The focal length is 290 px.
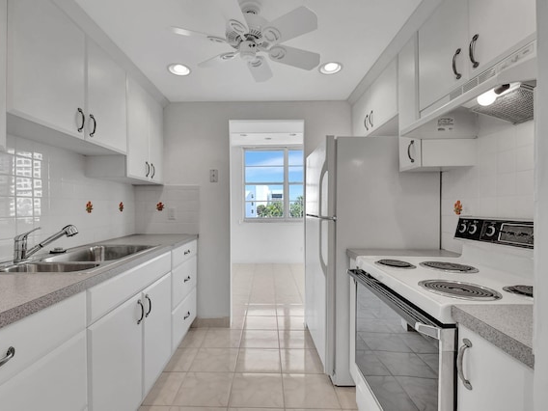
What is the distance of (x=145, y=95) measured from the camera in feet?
7.93

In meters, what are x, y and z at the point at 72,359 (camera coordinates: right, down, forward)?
(-0.70, 0.54, 1.00)

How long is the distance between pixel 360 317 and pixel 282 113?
2.05 metres

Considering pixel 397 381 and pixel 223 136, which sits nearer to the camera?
pixel 397 381

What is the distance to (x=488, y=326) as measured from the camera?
724 millimetres

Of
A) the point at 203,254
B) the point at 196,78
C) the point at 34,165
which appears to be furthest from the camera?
the point at 203,254

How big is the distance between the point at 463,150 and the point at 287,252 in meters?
4.63

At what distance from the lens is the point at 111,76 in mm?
1880

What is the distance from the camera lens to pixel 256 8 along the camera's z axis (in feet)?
4.95

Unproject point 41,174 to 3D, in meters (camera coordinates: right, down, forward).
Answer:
(-1.35, -0.18, 1.65)

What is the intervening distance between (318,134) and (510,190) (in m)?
1.75

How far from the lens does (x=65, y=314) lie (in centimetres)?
96

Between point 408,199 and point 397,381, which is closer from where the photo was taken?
point 397,381

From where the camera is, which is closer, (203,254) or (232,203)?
(203,254)

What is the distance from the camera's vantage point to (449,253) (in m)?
1.78

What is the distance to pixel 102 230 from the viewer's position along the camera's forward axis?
226 cm

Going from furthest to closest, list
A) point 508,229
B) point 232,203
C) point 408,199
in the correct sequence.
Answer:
point 232,203
point 408,199
point 508,229

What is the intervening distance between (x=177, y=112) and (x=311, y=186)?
1550mm

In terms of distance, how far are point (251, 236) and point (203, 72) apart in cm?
416

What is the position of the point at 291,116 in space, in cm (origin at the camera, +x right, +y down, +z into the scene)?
(17, -88, 290)

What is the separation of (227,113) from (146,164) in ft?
3.14

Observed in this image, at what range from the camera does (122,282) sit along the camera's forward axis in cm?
134

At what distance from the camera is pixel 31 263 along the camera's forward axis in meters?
1.39
